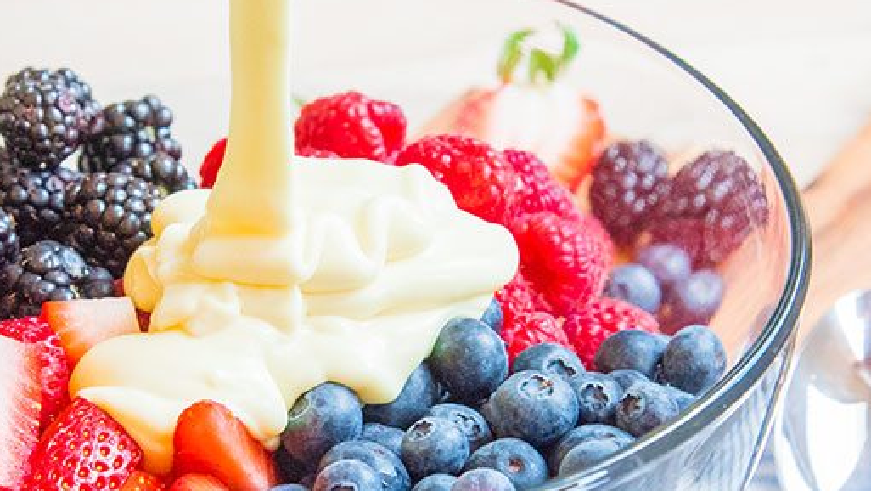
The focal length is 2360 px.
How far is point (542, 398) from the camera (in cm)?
42.6
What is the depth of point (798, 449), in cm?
51.9
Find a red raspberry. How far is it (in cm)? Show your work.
Location: (469, 174)
Edges: (416, 140), (515, 201)
Apparent size = √((515 - 416)² + (201 - 140)²) = 116 px
Actual size ≈ 2.4 cm
Distance = focal length × actual size / apparent size = 2360 × 2.4 / 116 = 48.8 cm
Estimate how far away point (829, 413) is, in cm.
52.6
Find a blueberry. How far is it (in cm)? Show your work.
Location: (532, 408)
Edges: (483, 410), (576, 406)
Apparent size = √((576 - 483)² + (410 - 406)²) = 93 px
Actual size ≈ 1.7 cm
Distance = focal length × actual size / apparent size = 2360 × 1.7 / 93 = 43.1 cm
